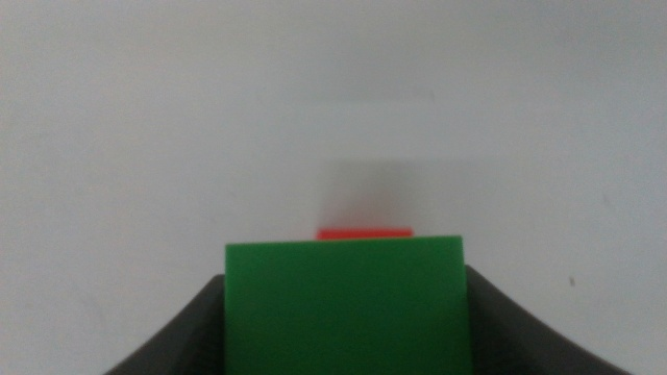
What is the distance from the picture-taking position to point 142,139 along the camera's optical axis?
0.964 ft

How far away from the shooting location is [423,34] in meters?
0.319

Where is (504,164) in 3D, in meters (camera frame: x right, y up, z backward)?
(0.108, 0.017, -0.307)

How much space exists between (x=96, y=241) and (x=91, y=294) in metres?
0.031

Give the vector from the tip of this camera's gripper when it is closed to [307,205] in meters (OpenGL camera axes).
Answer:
(-0.023, 0.019, -0.176)

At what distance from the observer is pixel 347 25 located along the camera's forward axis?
31.6cm

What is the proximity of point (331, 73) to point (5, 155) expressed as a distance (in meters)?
0.207

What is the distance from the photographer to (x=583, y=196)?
12.04 inches

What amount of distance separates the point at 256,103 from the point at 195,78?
4.2 centimetres

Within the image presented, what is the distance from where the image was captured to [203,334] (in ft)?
0.290

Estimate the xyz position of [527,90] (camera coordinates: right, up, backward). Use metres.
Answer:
(0.126, 0.067, -0.316)

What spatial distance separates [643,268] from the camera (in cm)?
30.1

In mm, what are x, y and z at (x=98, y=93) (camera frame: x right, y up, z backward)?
(-150, 61, -297)

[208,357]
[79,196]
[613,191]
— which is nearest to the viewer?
[208,357]

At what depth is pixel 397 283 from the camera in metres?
0.108

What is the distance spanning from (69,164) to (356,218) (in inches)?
7.05

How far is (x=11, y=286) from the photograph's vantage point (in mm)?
276

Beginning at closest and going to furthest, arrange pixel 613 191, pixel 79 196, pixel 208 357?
pixel 208 357 → pixel 79 196 → pixel 613 191

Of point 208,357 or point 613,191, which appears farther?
point 613,191

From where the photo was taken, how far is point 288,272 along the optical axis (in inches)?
4.28

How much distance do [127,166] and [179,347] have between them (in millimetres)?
235

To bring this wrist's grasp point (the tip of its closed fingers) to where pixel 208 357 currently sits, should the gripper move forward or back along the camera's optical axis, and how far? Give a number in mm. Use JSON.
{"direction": "back", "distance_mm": 29}

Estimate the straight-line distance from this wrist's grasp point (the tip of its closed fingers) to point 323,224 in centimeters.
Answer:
17.6

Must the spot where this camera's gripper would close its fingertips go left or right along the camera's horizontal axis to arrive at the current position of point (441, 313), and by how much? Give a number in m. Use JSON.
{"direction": "right", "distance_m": 0.019}

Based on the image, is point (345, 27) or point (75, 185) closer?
point (75, 185)

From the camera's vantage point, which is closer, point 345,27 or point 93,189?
point 93,189

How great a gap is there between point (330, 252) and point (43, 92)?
0.270 meters
